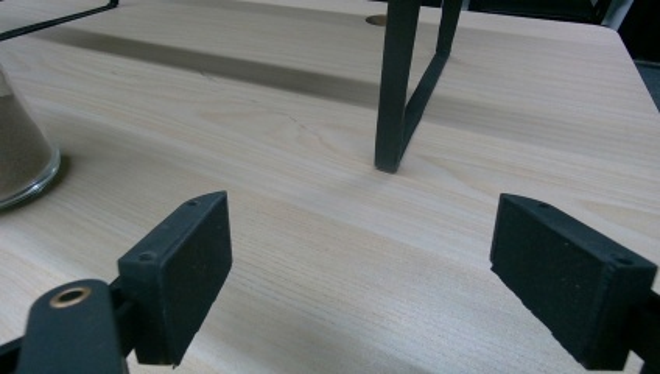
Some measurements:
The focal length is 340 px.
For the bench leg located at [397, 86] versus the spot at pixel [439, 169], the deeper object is the spot at pixel [439, 169].
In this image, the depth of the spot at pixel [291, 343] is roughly 8.0 cm.
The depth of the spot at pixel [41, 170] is 11.8 cm.
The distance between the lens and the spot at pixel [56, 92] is 18.2 cm.
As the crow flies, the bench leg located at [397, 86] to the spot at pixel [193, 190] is 7.9 cm.
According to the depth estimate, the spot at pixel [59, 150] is 14.1 cm from the camera.
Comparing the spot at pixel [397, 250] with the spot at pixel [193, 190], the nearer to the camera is the spot at pixel [397, 250].
